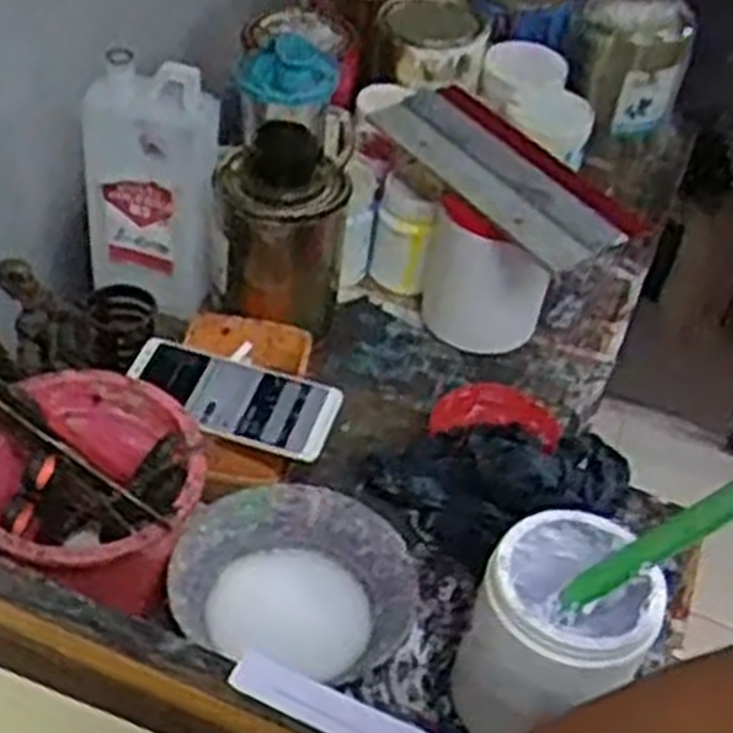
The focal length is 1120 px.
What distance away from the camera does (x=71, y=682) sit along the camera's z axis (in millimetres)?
531

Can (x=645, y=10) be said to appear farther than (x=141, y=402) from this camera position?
Yes

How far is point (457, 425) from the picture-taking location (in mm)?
874

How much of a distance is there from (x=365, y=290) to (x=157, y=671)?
51.6cm

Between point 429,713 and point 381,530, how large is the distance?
124 millimetres

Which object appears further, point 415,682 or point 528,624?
point 415,682

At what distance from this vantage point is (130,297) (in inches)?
33.93

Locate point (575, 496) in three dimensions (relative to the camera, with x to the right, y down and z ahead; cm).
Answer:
(14.6, 9.2, 79.2)

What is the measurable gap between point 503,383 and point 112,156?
36.5cm

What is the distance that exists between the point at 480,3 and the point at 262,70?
14.63 inches

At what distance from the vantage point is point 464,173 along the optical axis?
0.892 meters

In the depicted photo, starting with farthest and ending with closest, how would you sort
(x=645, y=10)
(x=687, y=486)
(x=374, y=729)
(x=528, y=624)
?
(x=687, y=486)
(x=645, y=10)
(x=528, y=624)
(x=374, y=729)

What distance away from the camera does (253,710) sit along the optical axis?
54.2cm

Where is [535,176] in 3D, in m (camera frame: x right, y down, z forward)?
(0.129, -0.145, 0.882)

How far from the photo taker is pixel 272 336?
906mm

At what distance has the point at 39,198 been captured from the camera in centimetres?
91.8

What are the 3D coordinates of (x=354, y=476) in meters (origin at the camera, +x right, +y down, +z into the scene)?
(-0.009, 0.080, 0.811)

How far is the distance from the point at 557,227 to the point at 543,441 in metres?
0.159

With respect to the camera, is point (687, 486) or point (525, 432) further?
point (687, 486)

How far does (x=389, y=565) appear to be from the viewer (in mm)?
734

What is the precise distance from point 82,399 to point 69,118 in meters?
0.294

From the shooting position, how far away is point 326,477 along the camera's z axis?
31.90 inches

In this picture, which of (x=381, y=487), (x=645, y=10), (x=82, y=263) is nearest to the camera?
(x=381, y=487)
